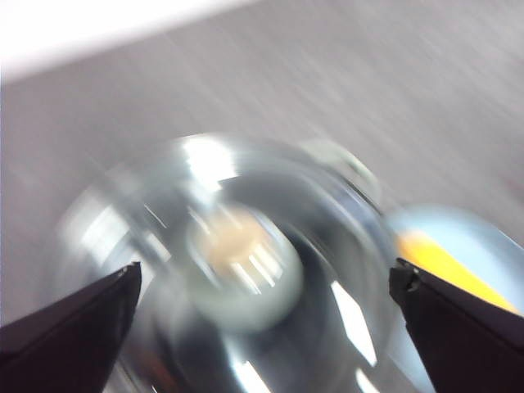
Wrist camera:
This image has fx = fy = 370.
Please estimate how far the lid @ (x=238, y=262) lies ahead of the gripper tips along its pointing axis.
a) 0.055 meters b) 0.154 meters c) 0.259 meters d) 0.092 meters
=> d) 0.092 meters
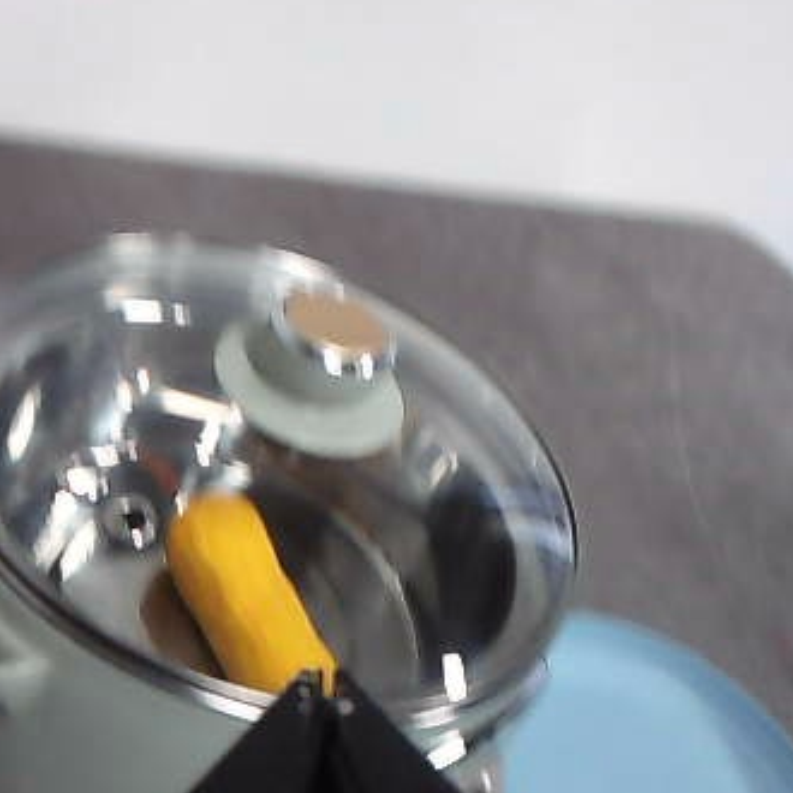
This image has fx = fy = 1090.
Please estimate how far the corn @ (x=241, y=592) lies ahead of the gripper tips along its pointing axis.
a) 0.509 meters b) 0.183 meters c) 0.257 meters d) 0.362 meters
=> c) 0.257 meters
